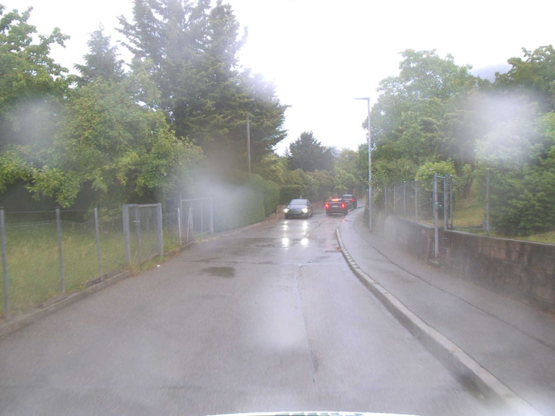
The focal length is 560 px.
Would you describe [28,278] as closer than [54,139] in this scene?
Yes

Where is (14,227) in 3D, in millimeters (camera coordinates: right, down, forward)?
(-7792, 563, 16780)

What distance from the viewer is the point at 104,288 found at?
9415mm

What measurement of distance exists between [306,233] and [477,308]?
681 inches

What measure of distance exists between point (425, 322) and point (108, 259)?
651 centimetres

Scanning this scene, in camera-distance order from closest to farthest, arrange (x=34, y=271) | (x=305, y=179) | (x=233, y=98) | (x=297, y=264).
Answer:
(x=34, y=271), (x=297, y=264), (x=233, y=98), (x=305, y=179)

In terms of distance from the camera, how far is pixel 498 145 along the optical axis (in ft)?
32.4

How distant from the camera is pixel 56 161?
56.2 feet

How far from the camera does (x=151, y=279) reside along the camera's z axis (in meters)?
10.5

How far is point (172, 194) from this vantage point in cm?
2404

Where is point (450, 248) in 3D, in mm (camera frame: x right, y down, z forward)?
(3504, 772, 11270)

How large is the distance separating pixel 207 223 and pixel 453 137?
10.5 meters

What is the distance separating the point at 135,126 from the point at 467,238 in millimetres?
11219

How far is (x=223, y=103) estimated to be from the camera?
39.3m

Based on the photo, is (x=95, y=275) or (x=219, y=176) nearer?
(x=95, y=275)

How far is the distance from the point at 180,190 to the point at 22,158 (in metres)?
8.17

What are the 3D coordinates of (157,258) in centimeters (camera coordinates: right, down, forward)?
(-302, 122, 1418)

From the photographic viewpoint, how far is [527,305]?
24.2 feet

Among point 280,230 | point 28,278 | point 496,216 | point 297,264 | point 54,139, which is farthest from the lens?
point 280,230

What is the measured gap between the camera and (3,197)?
21655 mm

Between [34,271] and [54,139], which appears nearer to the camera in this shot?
[34,271]

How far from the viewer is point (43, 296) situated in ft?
25.9

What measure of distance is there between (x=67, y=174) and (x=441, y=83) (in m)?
36.5
